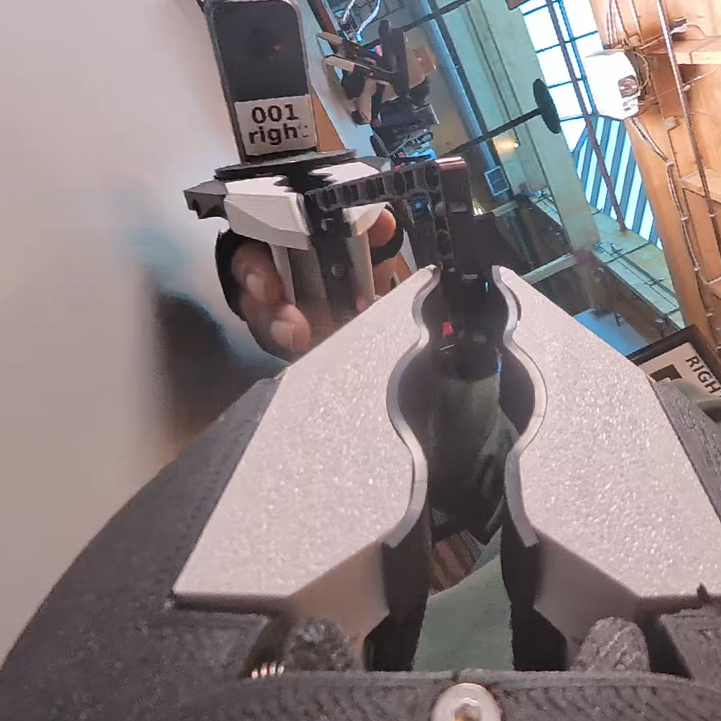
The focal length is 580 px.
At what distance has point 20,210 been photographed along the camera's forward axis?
23.0 cm

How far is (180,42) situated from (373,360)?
19.89 inches

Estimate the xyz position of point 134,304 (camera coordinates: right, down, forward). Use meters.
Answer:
(-0.091, -0.025, 0.267)

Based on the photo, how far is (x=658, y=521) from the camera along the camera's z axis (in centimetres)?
6.8

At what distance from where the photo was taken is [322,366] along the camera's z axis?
4.00 inches

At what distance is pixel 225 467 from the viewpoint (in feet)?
0.280

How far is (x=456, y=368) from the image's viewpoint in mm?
141

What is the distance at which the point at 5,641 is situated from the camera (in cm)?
15.7

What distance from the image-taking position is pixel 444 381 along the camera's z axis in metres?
0.432

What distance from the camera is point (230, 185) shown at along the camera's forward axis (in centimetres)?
26.4

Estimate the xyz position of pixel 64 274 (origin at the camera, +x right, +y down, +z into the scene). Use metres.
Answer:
(-0.104, -0.033, 0.236)

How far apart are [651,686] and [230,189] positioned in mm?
234

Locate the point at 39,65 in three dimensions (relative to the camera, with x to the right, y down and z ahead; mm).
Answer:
(-139, -134, 287)

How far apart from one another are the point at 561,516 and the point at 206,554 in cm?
4.3

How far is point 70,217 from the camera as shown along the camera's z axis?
0.255 meters
